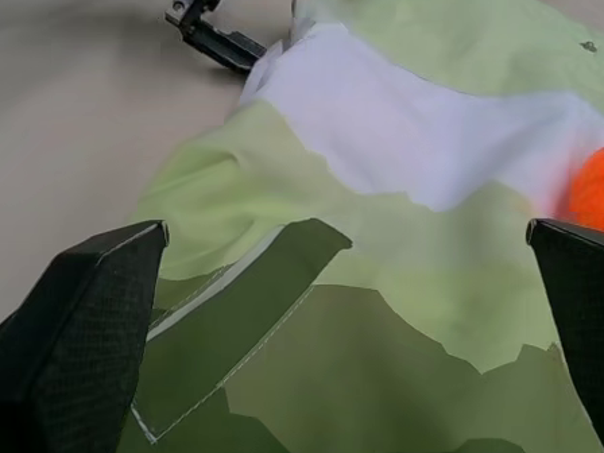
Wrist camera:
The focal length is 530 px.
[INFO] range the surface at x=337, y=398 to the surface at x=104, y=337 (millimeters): 77
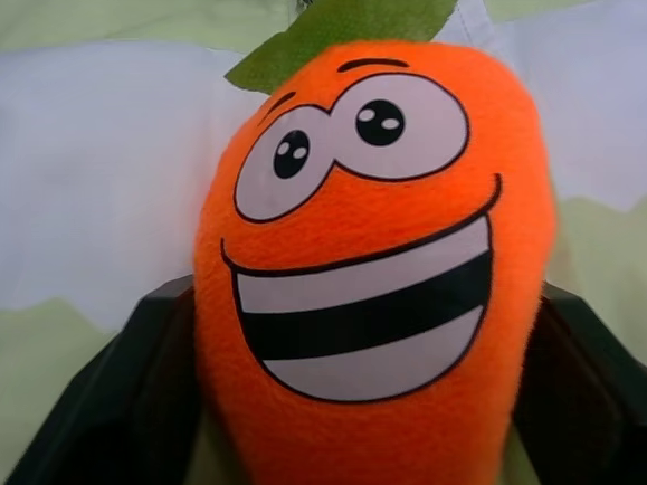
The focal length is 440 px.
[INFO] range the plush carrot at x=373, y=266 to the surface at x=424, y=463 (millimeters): 28
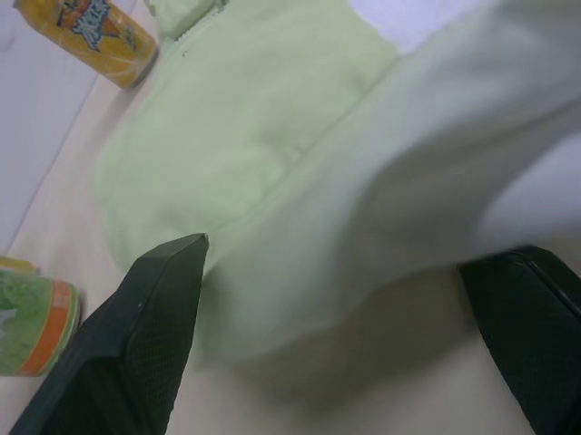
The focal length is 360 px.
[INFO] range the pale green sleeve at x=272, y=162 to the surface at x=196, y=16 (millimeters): 192
